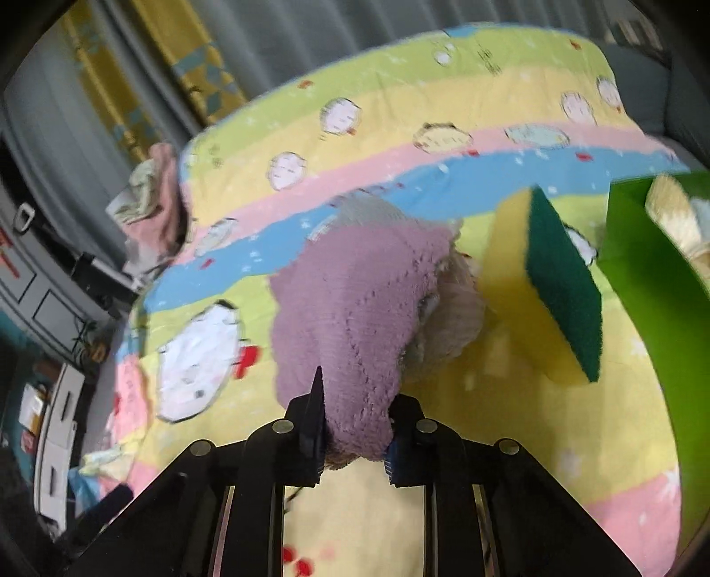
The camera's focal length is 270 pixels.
Operator: Tell me how far into the scene the spot at pixel (418, 417) sits, measured from the camera. Answer in inches. Just the number.
Robot: 3.3
Operator: What's the camera depth reading for the spot at pixel (311, 137), in inches? Just the number.
Robot: 16.7
Operator: How far off is the spot at pixel (351, 363) from whoever took this picture, in inches? Just the number.
Robot: 3.4
Operator: If I'm looking through this camera, how far away is the spot at pixel (432, 412), in inches? Just the number.
Robot: 5.7
Operator: Say how far the spot at pixel (351, 363) is from the spot at pixel (198, 170). Answer in inches. Just the number.
Robot: 24.2
Operator: The spot at pixel (198, 170) and the spot at pixel (520, 183): which is further from the camera?
Robot: spot at pixel (198, 170)
